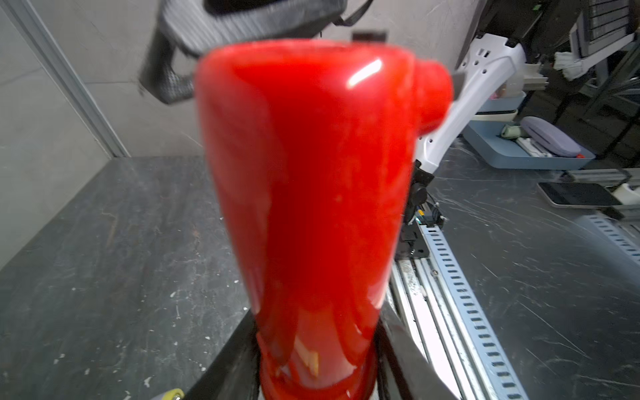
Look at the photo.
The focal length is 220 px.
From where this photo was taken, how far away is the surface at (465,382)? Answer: Roughly 0.304 m.
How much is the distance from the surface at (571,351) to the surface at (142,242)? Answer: About 0.756 m.
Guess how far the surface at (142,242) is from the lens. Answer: Somewhere near 0.463 m.
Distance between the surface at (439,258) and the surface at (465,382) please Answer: roughly 0.178 m
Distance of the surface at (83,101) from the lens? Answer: Its depth is about 0.588 m.
